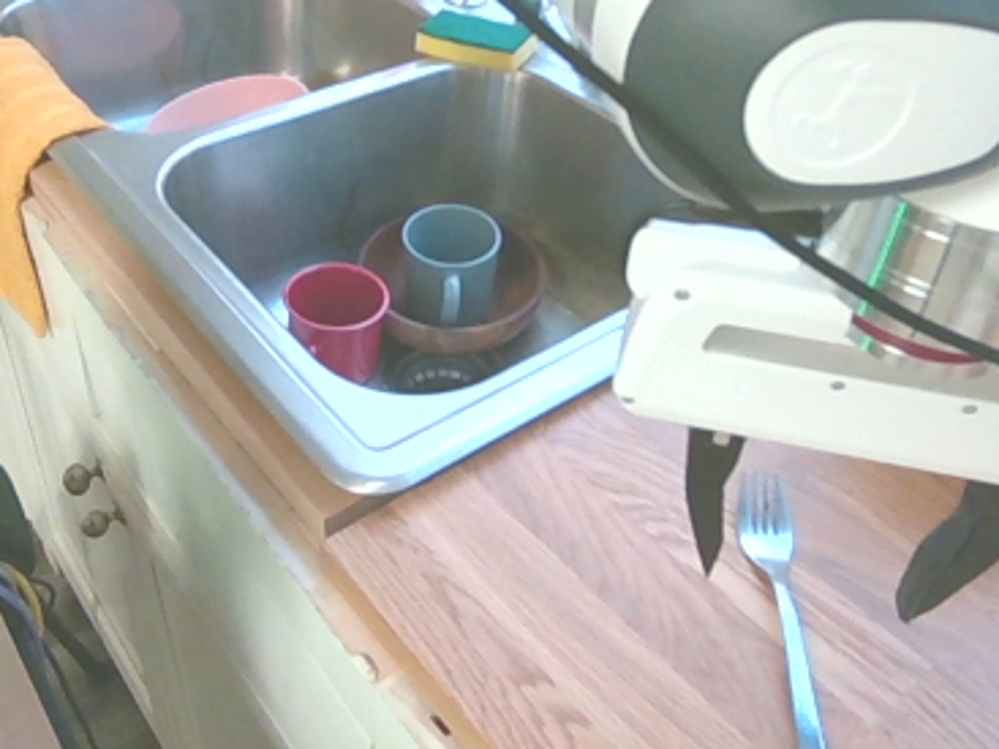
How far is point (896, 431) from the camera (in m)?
0.385
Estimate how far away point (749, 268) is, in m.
0.369
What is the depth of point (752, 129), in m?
0.262
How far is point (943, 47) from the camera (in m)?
0.248
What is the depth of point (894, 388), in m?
0.375
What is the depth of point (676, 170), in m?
0.279
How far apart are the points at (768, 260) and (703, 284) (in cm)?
2.4
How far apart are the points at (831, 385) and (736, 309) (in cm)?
4.6
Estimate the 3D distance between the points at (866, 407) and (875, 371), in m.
0.015
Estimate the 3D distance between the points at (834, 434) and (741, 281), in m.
0.075
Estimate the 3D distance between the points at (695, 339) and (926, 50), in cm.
16.0
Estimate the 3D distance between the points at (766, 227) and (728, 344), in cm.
4.7
